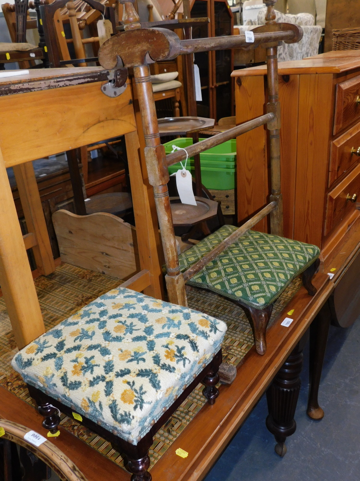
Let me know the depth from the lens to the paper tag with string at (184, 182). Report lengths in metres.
1.59 m

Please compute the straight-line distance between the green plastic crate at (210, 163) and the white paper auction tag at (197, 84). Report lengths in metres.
0.39 m

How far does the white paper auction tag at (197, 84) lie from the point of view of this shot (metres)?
2.29 m

